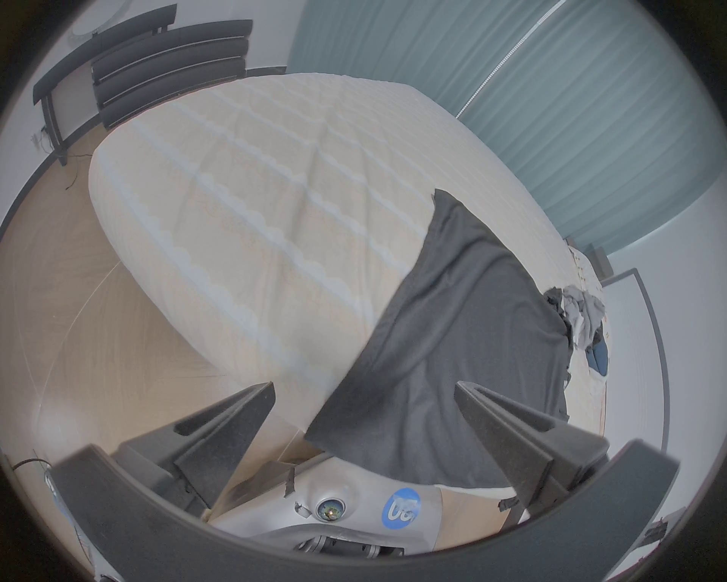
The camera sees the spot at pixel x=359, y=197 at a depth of 240mm.
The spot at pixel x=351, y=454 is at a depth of 144mm.
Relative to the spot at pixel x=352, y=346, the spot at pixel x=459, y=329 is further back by 51mm.
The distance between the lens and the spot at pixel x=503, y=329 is 269mm.
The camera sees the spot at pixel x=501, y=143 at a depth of 997mm.
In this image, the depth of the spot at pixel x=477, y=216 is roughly 364mm.
